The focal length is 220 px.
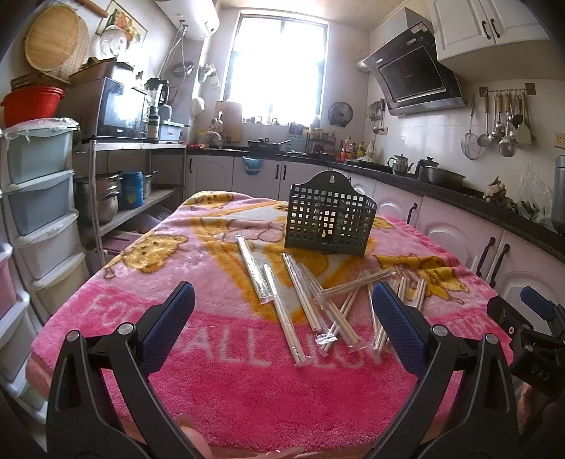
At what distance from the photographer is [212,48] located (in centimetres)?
178.7

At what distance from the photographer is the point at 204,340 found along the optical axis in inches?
7.62

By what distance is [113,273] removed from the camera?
25.7 centimetres

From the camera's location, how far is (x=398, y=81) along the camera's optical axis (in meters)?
1.261

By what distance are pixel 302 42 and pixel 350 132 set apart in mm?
1344

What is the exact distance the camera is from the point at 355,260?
0.419 meters

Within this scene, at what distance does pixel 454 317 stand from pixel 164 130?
1722mm

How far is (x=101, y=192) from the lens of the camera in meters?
0.674

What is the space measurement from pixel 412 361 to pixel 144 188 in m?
1.448

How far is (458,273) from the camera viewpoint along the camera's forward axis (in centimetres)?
38.0

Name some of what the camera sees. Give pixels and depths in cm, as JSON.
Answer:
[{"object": "pink blanket", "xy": [226, 388], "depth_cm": 14.4}, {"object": "dark perforated utensil holder", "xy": [330, 220], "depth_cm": 42.9}]

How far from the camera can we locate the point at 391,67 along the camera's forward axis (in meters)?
1.212

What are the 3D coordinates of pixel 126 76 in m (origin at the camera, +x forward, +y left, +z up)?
(0.625, 0.716, 0.683)

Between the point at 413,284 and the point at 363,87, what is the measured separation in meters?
2.592

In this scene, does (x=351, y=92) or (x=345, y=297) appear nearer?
(x=345, y=297)

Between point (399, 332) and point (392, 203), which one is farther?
point (392, 203)

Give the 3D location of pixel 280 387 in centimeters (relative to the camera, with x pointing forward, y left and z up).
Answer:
(15.4, 0.2, -14.3)
